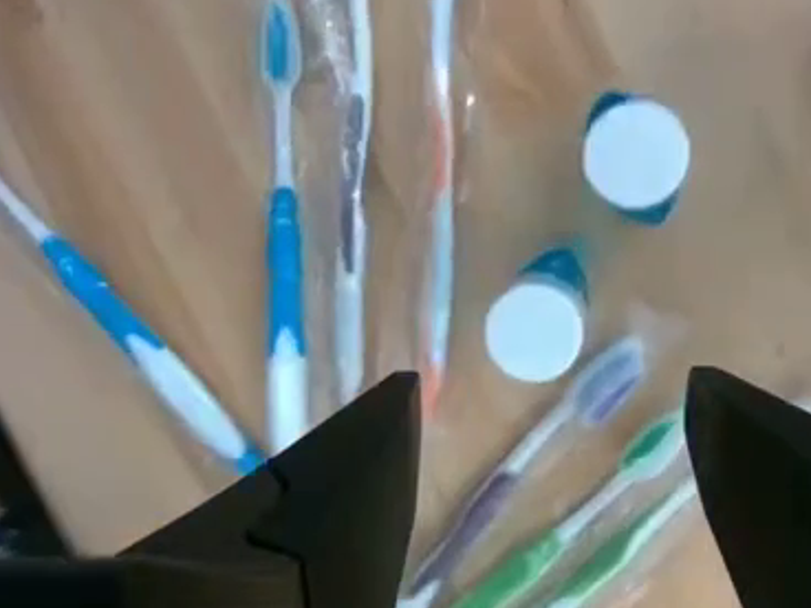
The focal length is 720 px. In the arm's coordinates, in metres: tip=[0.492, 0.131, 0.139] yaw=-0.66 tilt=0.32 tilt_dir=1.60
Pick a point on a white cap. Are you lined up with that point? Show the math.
White cap: pixel (534, 331)
Where the gripper would land: (616, 293)
Offset right in the image ≈ -0.014 m
Offset up in the image ≈ 0.002 m
Image right, in the arm's axes = (cos(yaw), sin(yaw)) = (cos(-0.66), sin(-0.66)) = (0.790, -0.613)
Image up, in the arm's axes = (-sin(yaw), cos(yaw)) = (0.613, 0.790)
Move = offset right * image right + offset up * image up = -0.014 * (0.790, -0.613) + 0.002 * (0.613, 0.790) = (-0.010, 0.010) m
New position = tip + move = (0.492, 0.131) + (-0.010, 0.010) = (0.482, 0.141) m
Length of the move = sqrt((-0.010)^2 + 0.010^2) = 0.014 m
Lined up (within 0.02 m)? 0.014 < 0.02, so yes
